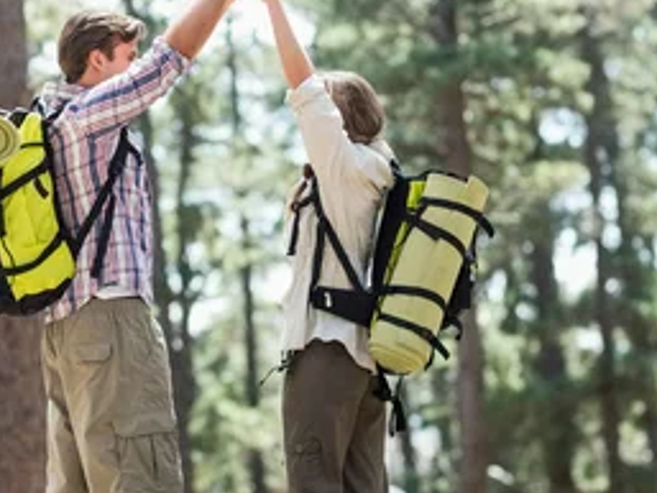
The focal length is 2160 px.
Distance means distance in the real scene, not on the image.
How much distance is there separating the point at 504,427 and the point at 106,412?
21.3 metres

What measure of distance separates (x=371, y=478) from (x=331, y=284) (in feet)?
2.15

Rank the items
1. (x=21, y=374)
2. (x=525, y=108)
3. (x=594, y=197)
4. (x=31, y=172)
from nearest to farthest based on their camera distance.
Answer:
(x=31, y=172) → (x=21, y=374) → (x=525, y=108) → (x=594, y=197)

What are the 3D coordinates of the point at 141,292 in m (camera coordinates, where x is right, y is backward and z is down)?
(-0.57, -6.56, 0.14)

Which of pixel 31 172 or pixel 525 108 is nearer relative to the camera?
pixel 31 172

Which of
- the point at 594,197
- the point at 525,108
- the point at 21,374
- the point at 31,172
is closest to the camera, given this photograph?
the point at 31,172

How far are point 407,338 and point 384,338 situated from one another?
0.22 ft

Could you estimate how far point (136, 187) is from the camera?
21.5 feet

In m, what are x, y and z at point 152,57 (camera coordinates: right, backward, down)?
(-0.52, -6.35, -0.56)

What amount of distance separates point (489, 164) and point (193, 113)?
17.8ft

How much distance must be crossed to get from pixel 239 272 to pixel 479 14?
10051mm

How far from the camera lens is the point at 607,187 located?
105ft

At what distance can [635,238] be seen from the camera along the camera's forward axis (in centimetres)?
3258

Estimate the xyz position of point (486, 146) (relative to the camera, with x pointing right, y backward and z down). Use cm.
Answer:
(188, -2550, -118)

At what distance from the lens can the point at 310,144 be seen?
6.49 metres

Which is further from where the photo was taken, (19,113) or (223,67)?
(223,67)

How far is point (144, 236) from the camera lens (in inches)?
263

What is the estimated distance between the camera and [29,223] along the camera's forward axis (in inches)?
251

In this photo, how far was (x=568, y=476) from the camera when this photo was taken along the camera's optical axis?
28.3 meters

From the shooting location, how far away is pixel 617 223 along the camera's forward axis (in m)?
30.6

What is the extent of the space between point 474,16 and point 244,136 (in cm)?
849

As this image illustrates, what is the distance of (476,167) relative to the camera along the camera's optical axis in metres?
25.1

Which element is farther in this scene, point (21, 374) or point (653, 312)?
point (653, 312)
